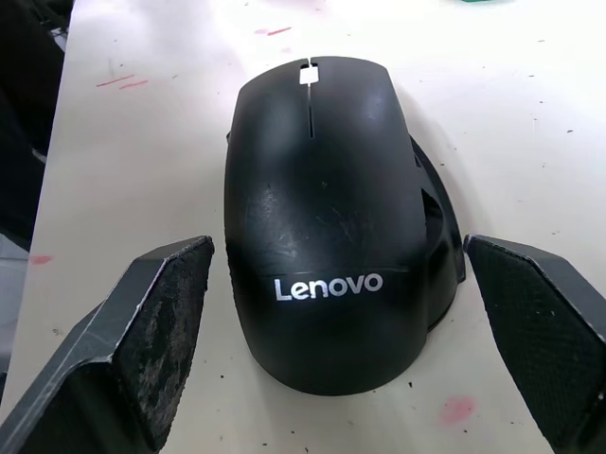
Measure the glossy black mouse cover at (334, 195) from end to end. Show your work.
Real size ≈ 10.8 cm
Opposite edges: (311, 59), (368, 389)
Size in pixels = √((368 - 311)² + (389 - 59)²) = 335 px
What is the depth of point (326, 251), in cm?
9.2
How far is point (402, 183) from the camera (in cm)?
10.1
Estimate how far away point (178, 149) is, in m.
0.163
